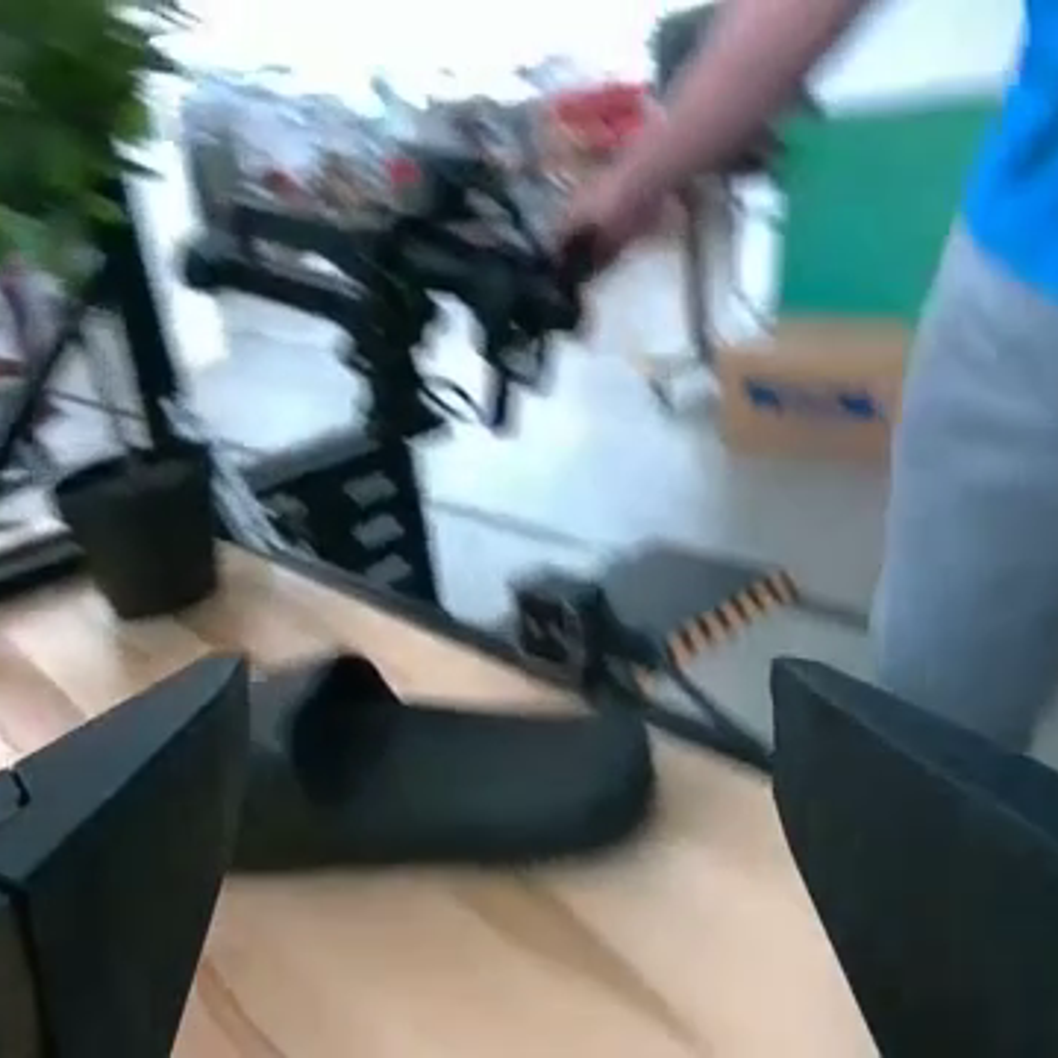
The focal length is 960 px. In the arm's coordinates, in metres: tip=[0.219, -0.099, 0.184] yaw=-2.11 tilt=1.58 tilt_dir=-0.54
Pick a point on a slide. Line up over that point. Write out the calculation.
Slide: pixel (433, 780)
Spot straight below the gripper: below the image
Error right in the image ≈ -0.037 m
Error up in the image ≈ 0.241 m
Image right, in the arm's axes = (cos(yaw), sin(yaw)) = (cos(-2.11), sin(-2.11)) = (-0.513, -0.858)
Image up, in the arm's axes = (-sin(yaw), cos(yaw)) = (0.858, -0.513)
Move = error right × image right + error up × image up = -0.037 × (-0.513, -0.858) + 0.241 × (0.858, -0.513) = (0.226, -0.092) m
Goal = tip + move = (0.219, -0.099) + (0.226, -0.092) = (0.445, -0.191) m
Distance to move = √(0.226² + (-0.092)²) = 0.244 m
Already lined up (within 0.02 m)? 0.244 ≥ 0.02, so no
